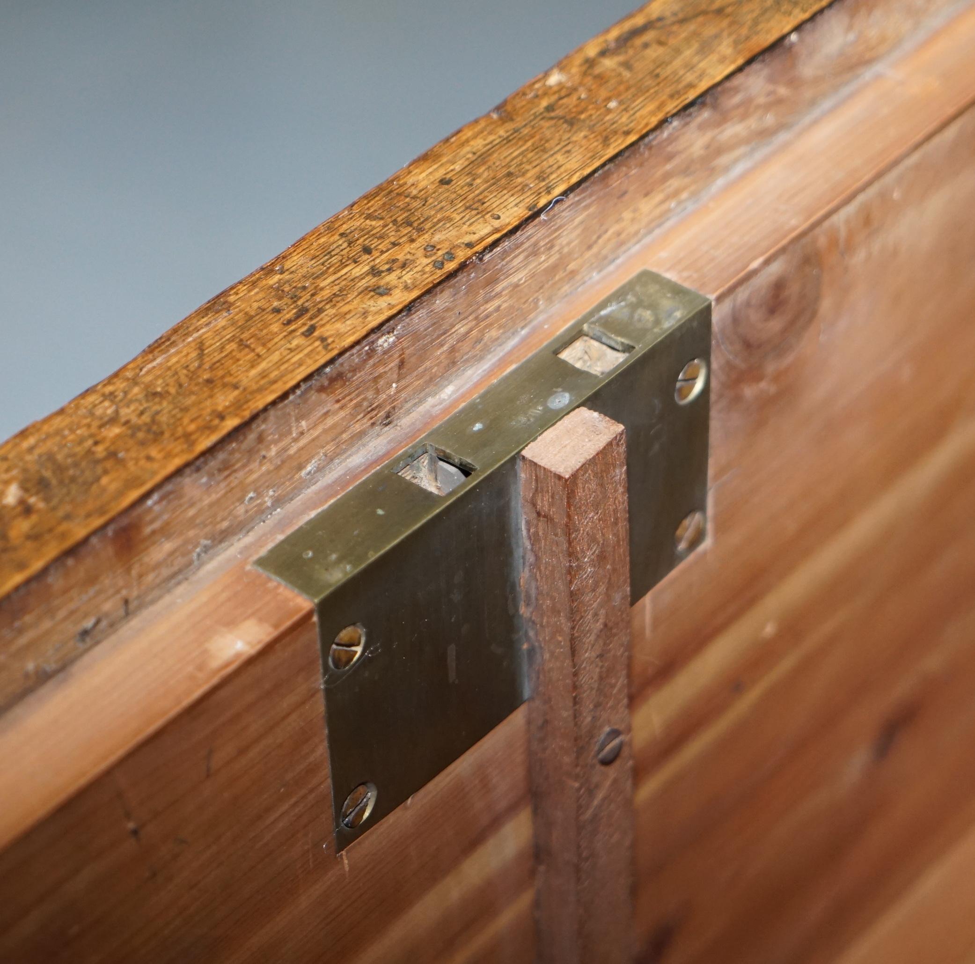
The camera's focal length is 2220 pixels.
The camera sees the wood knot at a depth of 37.7 centimeters.
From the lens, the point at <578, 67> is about 38.1 centimeters away.
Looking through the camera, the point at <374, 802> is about 35.2 centimeters away.
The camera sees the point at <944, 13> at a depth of 40.8 centimeters.
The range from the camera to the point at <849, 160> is 38.3 centimeters.
